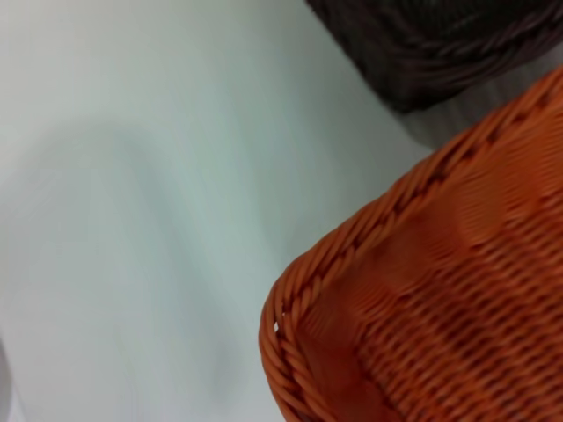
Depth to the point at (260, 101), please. 0.311 meters
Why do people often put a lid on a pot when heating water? A lid keeps the heat in, so the water boils faster.
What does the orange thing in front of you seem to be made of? It seems to be made of woven plastic or wicker strands.
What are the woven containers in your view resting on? A pale, whitish surface
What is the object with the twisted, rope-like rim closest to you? It is a woven basket.
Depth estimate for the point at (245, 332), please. 0.286 meters
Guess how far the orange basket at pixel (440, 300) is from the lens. 0.269 meters
